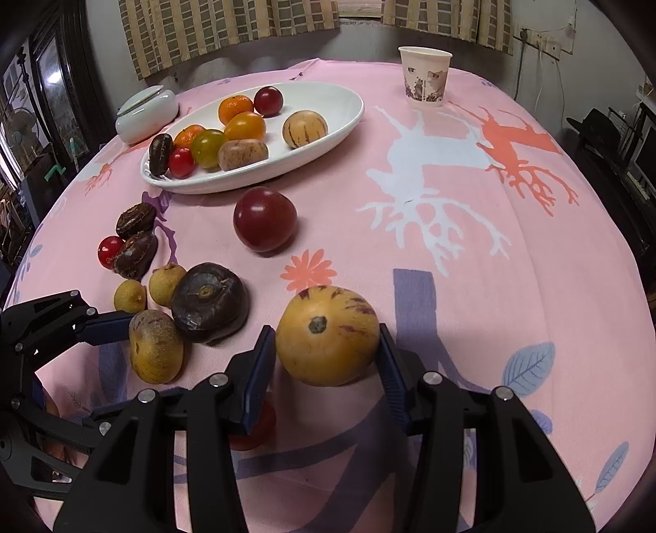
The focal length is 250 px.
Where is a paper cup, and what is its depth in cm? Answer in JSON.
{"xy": [424, 65], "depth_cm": 21.8}
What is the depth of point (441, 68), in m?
0.217
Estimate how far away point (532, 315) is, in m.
0.111
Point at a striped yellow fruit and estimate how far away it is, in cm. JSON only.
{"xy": [329, 332], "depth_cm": 9.5}
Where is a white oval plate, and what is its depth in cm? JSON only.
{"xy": [338, 104], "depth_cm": 25.1}
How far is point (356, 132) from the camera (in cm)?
23.6
